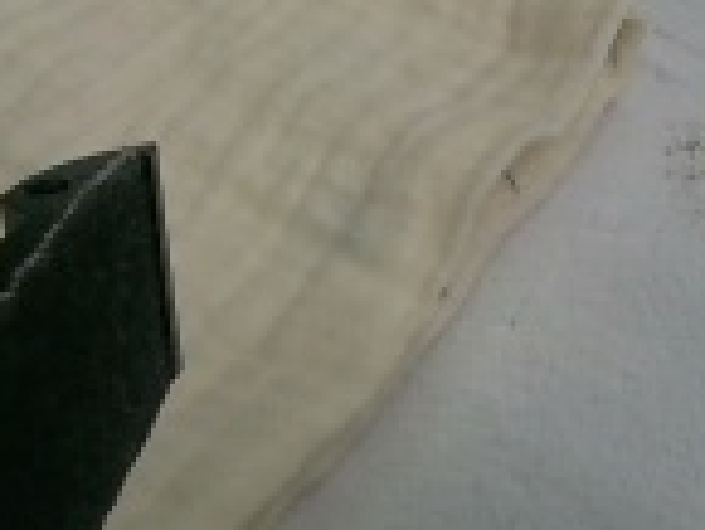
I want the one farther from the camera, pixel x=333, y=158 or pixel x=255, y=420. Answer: pixel x=333, y=158
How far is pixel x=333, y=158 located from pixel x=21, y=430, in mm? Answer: approx. 101 millimetres
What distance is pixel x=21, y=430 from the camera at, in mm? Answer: approx. 78 millimetres
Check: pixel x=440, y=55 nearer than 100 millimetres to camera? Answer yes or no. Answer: no
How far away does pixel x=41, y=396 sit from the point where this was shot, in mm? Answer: approx. 81 millimetres
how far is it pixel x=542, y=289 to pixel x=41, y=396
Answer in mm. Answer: approx. 91 millimetres
